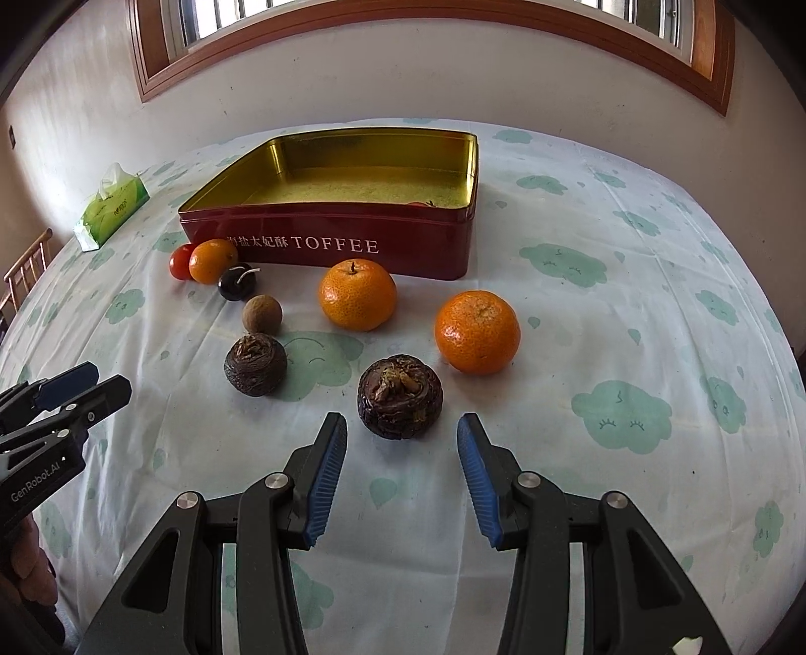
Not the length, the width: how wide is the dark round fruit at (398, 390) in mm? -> My estimate is 36 mm.
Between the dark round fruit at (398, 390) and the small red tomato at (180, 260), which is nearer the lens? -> Pretty sure it's the dark round fruit.
